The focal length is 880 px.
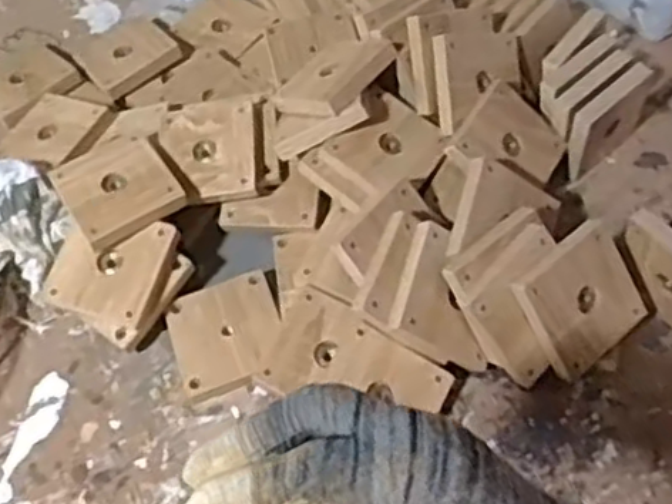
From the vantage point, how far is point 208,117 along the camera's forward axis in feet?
2.428

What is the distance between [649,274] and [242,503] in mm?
443

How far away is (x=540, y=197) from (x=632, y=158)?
0.140 metres

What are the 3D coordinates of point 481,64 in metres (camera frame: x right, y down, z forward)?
(0.125, -0.159, 0.730)

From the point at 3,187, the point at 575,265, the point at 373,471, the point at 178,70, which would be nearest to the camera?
the point at 373,471

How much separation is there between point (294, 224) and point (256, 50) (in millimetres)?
210

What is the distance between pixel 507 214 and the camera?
26.44 inches

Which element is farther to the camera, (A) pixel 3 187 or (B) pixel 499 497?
(A) pixel 3 187

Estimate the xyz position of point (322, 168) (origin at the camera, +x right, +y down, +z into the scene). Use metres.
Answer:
(-0.011, -0.069, 0.710)

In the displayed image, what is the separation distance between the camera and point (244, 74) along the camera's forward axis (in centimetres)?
80.8

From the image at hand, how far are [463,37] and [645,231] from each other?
21.7 centimetres

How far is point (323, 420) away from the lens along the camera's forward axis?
1.129ft

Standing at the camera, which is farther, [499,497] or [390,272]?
[390,272]

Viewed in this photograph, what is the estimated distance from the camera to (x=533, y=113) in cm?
72.9

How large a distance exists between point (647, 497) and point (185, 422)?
32.6cm

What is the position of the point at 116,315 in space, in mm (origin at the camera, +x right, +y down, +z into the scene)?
(-165, 45, 677)

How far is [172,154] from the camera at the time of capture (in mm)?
736

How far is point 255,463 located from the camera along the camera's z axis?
33.5cm

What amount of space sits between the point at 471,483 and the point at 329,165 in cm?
41.3

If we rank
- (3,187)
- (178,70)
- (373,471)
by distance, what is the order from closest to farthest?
(373,471), (3,187), (178,70)

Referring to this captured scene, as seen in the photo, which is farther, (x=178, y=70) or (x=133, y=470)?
(x=178, y=70)

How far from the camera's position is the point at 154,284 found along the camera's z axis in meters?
0.692

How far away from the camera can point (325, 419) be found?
0.344 metres
